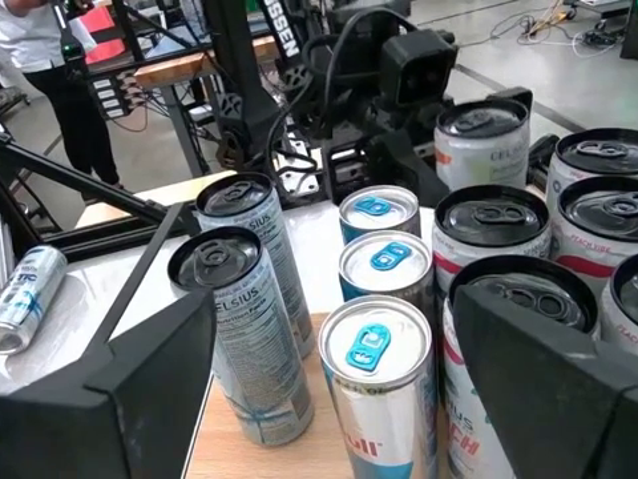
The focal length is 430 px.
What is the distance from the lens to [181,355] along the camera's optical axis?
0.258 feet

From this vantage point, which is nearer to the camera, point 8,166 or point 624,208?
point 624,208

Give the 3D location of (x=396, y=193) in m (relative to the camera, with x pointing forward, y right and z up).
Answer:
(0.298, 0.053, 0.031)

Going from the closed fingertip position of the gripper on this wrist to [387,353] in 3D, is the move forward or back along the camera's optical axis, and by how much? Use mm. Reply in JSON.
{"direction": "forward", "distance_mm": 87}

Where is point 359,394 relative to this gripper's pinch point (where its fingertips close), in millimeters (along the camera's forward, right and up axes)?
(80, 12, -49)

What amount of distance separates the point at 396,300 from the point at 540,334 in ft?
0.47

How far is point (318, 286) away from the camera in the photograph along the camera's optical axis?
0.50 m

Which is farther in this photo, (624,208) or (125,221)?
(125,221)

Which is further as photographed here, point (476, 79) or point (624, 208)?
point (476, 79)

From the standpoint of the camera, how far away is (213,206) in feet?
0.94

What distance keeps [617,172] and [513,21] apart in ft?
13.41

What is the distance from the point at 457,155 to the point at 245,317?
171 millimetres

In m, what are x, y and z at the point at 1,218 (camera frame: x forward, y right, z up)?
(0.579, -0.444, 0.029)

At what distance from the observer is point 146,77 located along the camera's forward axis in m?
1.68

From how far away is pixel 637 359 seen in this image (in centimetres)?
6.9

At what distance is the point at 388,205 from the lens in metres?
0.29

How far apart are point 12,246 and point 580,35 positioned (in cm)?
386.6

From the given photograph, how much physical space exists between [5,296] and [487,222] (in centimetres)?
55.6

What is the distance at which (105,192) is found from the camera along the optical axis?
629mm

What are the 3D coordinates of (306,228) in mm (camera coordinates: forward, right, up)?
(602, -18, 16)

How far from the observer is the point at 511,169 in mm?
283

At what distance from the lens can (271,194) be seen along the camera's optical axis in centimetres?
28.4

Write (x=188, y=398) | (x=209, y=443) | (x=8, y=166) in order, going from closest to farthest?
(x=188, y=398)
(x=209, y=443)
(x=8, y=166)

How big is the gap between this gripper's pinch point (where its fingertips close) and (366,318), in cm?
10.9

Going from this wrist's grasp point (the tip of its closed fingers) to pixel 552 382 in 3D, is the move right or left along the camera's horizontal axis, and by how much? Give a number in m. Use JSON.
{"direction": "right", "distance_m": 0.034}

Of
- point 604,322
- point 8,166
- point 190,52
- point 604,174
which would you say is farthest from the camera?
point 190,52

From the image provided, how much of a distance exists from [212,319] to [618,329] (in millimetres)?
156
